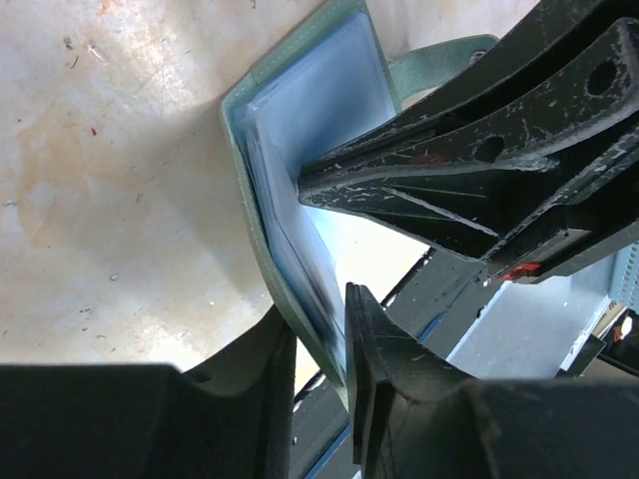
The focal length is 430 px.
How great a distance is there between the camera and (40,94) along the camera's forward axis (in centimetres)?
11.6

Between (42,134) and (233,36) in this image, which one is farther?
(233,36)

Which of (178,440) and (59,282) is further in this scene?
(59,282)

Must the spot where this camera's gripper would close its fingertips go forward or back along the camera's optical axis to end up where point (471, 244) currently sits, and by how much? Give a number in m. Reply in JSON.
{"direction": "forward", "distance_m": 0.026}

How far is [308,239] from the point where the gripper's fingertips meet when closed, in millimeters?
35

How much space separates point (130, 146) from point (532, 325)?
19.35 inches

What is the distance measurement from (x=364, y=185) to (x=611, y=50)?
0.277 feet

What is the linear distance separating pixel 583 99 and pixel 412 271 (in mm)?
188

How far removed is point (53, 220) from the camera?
12.9 cm

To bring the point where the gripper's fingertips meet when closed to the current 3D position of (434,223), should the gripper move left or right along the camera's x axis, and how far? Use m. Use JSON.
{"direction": "right", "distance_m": 0.045}

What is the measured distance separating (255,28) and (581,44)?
0.334 ft

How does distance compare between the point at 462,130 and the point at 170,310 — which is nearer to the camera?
the point at 462,130

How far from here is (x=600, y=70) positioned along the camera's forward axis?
0.326ft

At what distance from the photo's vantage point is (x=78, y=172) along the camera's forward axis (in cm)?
12.9

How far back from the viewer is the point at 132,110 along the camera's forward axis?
13.3cm

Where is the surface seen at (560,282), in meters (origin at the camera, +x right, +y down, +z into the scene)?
(0.295, 0.053, 0.520)

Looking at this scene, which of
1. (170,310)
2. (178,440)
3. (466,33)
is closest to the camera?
(178,440)

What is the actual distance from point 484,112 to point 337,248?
0.108 m

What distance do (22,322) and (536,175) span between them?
0.548ft

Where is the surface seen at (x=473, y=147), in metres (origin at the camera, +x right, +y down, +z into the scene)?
(0.046, -0.027, 0.127)

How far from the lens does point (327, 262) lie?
0.206m

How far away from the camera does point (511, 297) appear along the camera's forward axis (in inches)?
16.40

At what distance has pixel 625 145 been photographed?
0.104 m

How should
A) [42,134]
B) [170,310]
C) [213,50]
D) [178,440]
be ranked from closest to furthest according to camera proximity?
[178,440] → [42,134] → [213,50] → [170,310]

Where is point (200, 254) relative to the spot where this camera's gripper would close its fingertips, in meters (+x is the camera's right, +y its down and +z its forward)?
(-0.049, -0.013, 0.019)

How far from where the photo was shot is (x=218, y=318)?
186mm

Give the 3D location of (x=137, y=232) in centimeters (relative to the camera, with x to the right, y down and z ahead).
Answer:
(-6.2, -0.3, 14.8)
